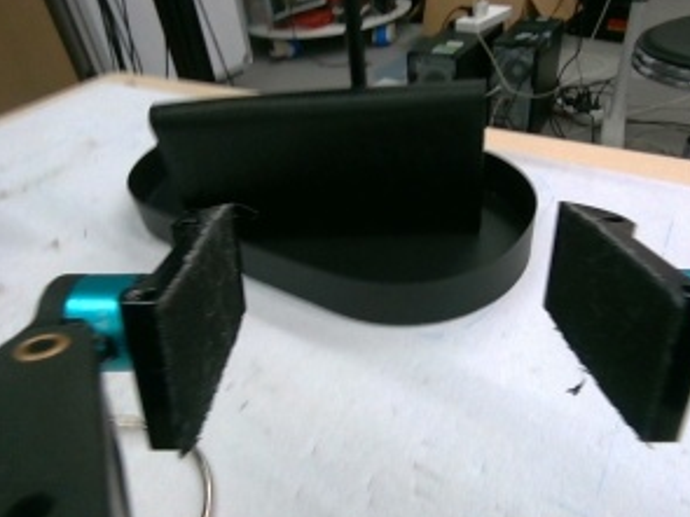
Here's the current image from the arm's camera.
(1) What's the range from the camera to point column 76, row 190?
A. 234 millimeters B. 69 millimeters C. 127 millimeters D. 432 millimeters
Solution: D.
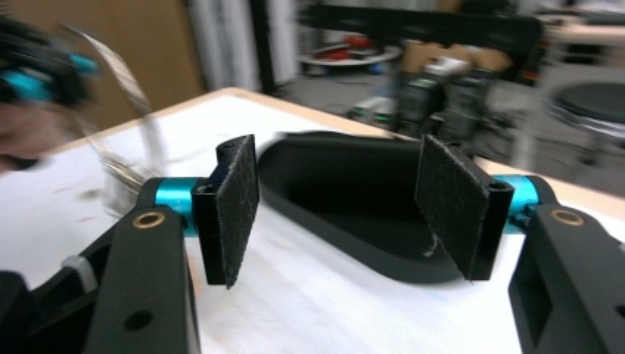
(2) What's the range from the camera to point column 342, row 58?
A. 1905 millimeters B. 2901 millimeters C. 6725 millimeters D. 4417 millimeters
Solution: B.
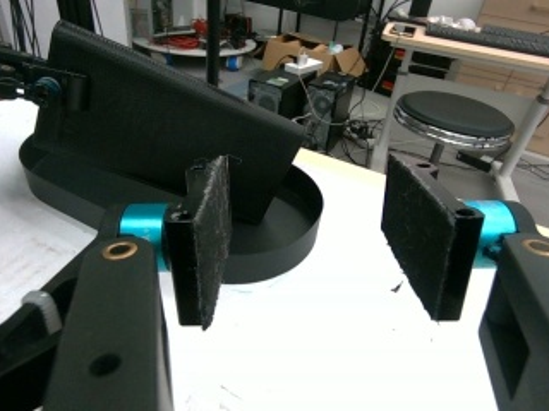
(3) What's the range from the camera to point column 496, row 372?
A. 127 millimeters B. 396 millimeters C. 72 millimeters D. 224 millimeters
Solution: C.
